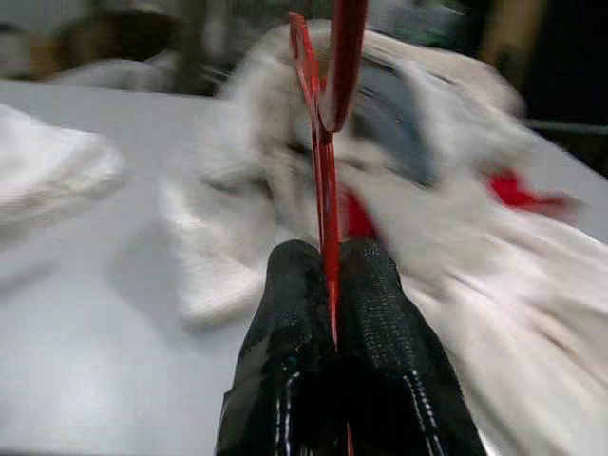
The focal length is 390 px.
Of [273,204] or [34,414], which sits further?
[273,204]

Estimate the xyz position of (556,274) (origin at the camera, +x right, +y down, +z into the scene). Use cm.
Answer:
(18.8, 3.7, 28.7)

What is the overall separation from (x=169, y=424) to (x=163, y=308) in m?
0.090

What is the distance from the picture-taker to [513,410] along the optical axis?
217 millimetres

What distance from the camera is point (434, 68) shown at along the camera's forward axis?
0.310 metres

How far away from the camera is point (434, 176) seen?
30.6 cm

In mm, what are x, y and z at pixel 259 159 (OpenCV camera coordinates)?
(-36, -51, 304)

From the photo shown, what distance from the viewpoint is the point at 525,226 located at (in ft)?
1.135

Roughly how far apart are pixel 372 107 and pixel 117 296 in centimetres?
26.3

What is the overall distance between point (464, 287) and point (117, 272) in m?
0.270

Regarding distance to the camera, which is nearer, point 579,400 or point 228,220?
point 579,400

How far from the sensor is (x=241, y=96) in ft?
1.016

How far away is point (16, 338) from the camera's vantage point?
253 mm

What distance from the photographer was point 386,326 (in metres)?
0.062

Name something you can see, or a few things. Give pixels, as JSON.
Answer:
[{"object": "red wire", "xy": [325, 151]}]

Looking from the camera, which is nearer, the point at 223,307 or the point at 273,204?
the point at 223,307

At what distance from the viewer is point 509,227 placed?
0.338 m

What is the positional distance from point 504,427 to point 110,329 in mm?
256
